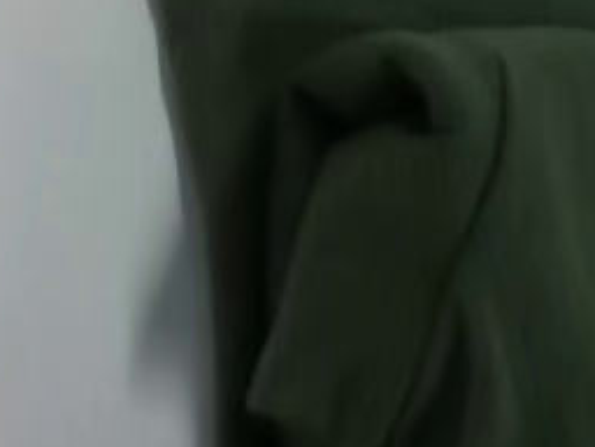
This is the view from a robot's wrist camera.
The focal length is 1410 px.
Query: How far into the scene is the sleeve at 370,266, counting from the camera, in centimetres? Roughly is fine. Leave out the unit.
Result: 17
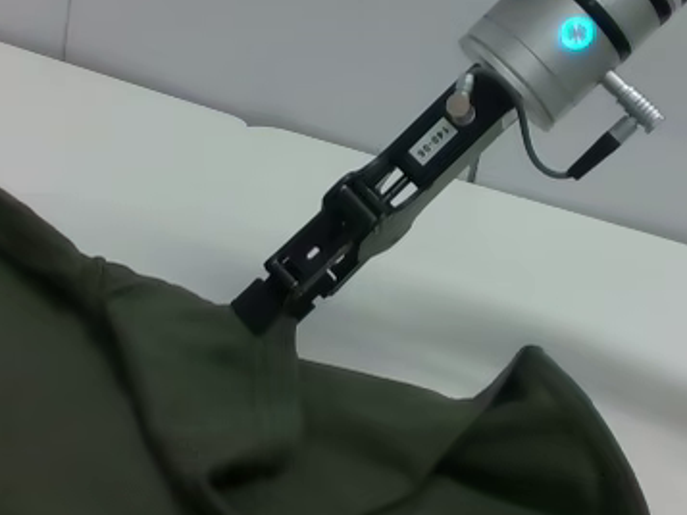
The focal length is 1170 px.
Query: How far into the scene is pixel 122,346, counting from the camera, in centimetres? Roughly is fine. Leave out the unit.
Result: 53
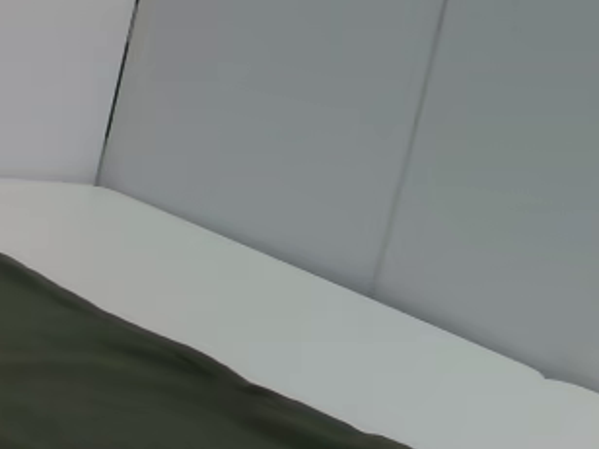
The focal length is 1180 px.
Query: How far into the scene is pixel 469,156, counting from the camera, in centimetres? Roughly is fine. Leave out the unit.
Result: 100
